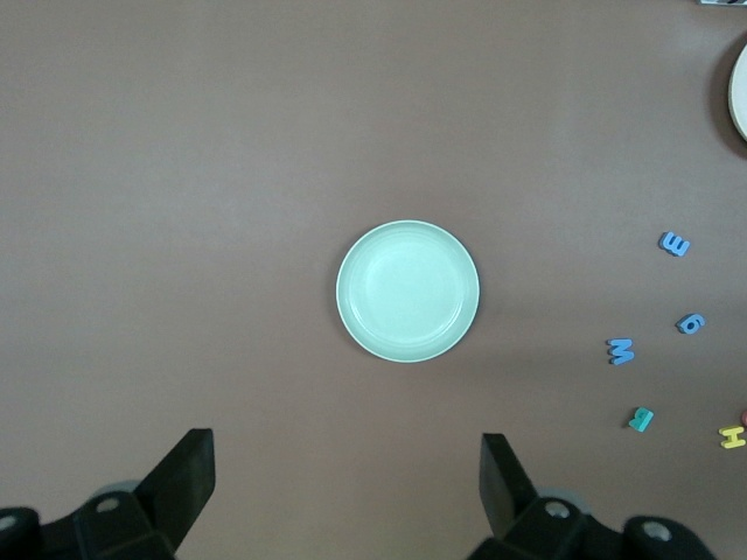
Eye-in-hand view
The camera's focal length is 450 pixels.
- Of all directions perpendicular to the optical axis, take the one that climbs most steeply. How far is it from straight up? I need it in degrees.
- 86 deg.
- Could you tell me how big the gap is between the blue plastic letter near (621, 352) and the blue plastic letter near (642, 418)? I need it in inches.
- 2.9 inches.
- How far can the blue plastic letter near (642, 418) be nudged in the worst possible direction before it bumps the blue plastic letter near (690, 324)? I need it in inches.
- 5.0 inches.
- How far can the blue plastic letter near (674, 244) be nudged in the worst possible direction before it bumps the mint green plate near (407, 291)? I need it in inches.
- 10.9 inches.
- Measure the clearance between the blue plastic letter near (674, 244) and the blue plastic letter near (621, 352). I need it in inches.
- 5.5 inches.
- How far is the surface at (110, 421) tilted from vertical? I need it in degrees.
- 90 deg.
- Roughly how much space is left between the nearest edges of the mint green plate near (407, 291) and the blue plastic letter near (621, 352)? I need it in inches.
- 8.2 inches.
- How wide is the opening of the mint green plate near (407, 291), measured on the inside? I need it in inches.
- 7.4 inches.
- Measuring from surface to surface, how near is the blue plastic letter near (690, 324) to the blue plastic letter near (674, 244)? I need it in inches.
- 3.5 inches.
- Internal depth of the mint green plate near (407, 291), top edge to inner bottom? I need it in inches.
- 0.8 inches.
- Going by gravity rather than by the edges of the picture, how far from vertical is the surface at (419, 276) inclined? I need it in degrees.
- 90 deg.
